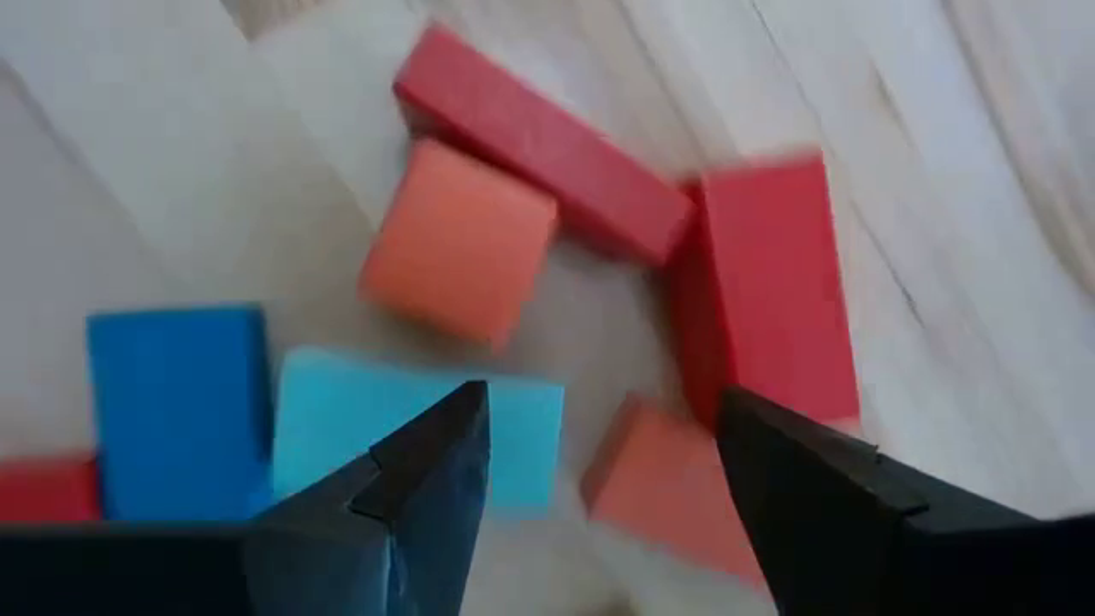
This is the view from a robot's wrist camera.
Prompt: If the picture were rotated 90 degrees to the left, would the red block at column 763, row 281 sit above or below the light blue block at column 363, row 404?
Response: above

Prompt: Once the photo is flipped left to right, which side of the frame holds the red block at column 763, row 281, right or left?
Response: left

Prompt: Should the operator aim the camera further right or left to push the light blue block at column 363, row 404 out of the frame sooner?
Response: right

